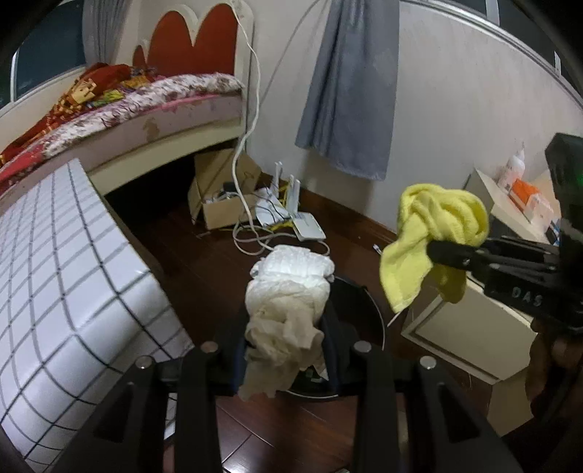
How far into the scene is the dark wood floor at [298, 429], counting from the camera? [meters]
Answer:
0.379
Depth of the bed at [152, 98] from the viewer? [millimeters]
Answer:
502
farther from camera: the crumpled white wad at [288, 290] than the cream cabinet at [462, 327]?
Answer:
Nope
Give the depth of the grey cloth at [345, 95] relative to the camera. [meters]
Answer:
0.472
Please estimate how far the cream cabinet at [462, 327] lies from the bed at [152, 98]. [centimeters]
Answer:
110.4
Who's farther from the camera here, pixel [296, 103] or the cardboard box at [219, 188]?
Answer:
cardboard box at [219, 188]
